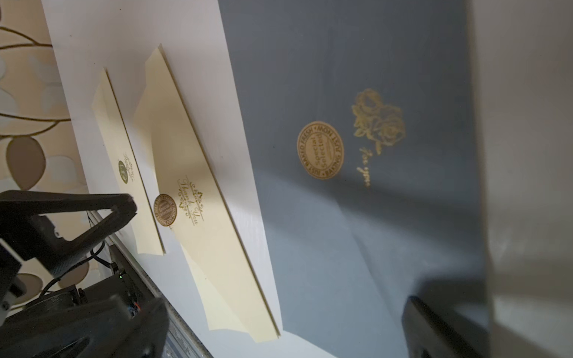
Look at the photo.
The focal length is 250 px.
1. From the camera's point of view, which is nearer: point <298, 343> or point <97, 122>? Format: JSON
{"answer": "point <298, 343>"}
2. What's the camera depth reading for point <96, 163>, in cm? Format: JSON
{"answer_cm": 44.2}
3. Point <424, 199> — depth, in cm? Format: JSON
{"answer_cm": 9.3}
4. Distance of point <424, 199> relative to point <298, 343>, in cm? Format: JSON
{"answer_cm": 12.6}
